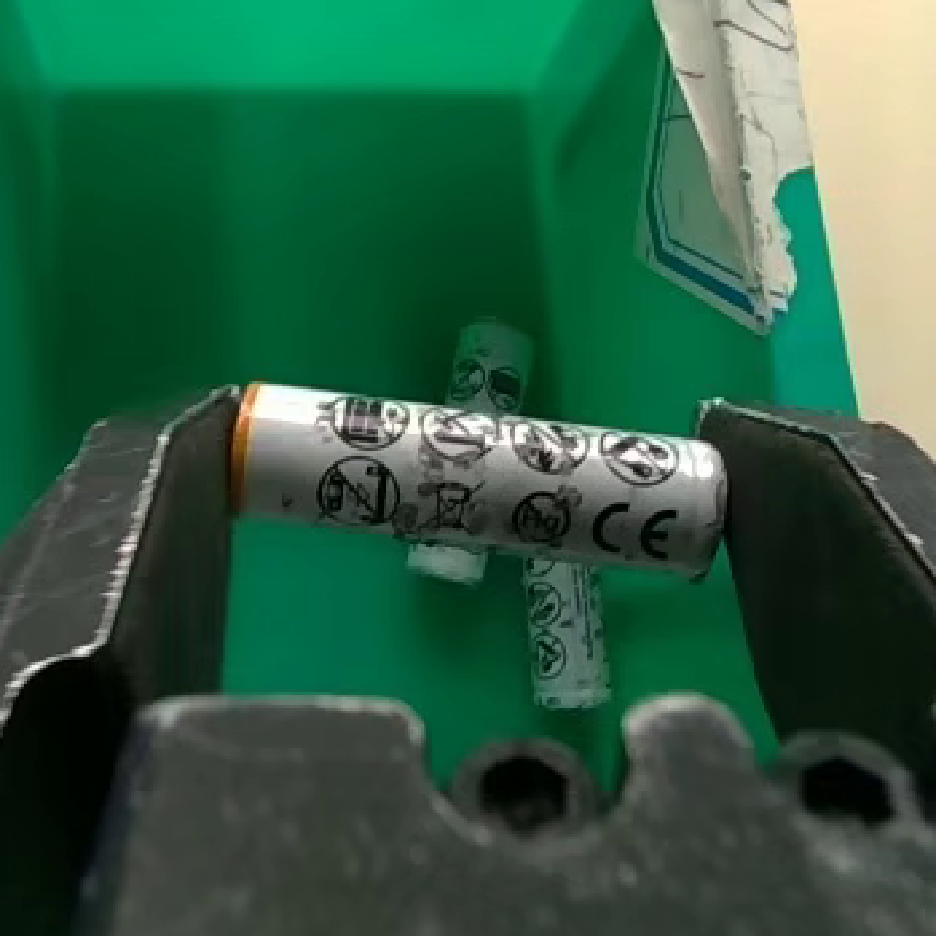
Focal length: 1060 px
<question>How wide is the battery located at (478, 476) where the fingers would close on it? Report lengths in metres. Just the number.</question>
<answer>0.013</answer>
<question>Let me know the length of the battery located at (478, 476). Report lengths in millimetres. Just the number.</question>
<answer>48</answer>
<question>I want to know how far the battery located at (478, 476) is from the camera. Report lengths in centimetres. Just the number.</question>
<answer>10.4</answer>
